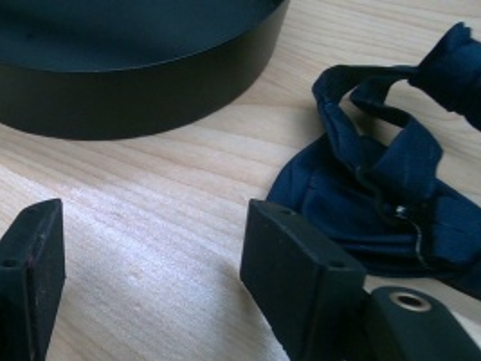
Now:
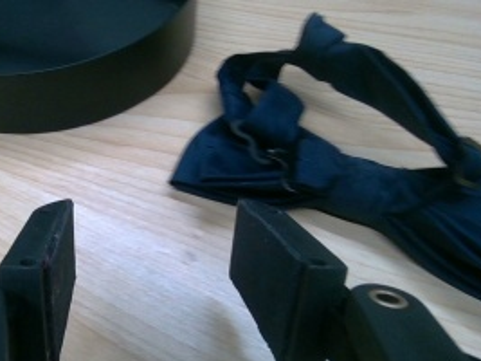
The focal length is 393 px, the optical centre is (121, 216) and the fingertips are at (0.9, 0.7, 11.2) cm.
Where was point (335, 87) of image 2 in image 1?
[471, 122]
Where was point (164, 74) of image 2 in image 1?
[244, 81]
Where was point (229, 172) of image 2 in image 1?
[340, 228]
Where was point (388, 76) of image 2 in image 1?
out of view
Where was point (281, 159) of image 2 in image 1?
[413, 221]
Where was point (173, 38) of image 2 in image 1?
[261, 41]
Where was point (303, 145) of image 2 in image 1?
[442, 204]
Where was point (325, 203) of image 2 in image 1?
[457, 277]
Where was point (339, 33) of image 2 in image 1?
out of view
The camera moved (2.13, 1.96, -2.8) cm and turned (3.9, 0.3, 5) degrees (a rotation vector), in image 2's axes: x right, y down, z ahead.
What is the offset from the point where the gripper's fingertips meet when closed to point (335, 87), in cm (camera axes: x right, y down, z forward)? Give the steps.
Match in image 1: (471, 122)
Lens distortion: small
Corrected for the turn = (471, 122) rotated by (-3.9, -0.3, -5) degrees = (454, 121)
Shift in x = 454 - 335 = 119 px
Pixels from centre = 454 - 121 = 333 px
Depth = (focal length · move right - pixels from centre · move ahead) / shift = (393 · 2.13 - 333 · (-2.8)) / 119 = (837.09 - (-932.4)) / 119 = 1769.49 / 119 = 14.9 cm
Right of the camera = (x - centre x) · depth / focal length = (335 - 121) · 14.9 / 393 = 8.1 cm
Down from the camera = (y - centre y) · depth / focal length = (87 - 216) · 14.9 / 393 = -4.9 cm
From the fingertips = (right, down, depth) - fingertips = (8.1, -4.9, 14.9) - (0.9, 0.7, 11.2) = (7.2, -5.6, 3.7) cm
Is that point where the fingertips would close? no
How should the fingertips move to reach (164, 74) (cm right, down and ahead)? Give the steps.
Match in image 1: (244, 81)
Lens distortion: small
Corrected for the turn = (244, 81) rotated by (-3.9, -0.3, -5) degrees = (228, 101)
Shift in x = 228 - 164 = 64 px
Pixels from centre = 228 - 121 = 107 px
Depth = (focal length · move right - pixels from centre · move ahead) / shift = (393 · 2.13 - 107 · (-2.8)) / 64 = (837.09 - (-299.6)) / 64 = 1136.69 / 64 = 17.8 cm
Right of the camera = (x - centre x) · depth / focal length = (164 - 121) · 17.8 / 393 = 1.9 cm
Down from the camera = (y - centre y) · depth / focal length = (74 - 216) · 17.8 / 393 = -6.4 cm
From the fingertips = (right, down, depth) - fingertips = (1.9, -6.4, 17.8) - (0.9, 0.7, 11.2) = (1.0, -7.1, 6.6) cm
Is that point where the fingertips would close? no
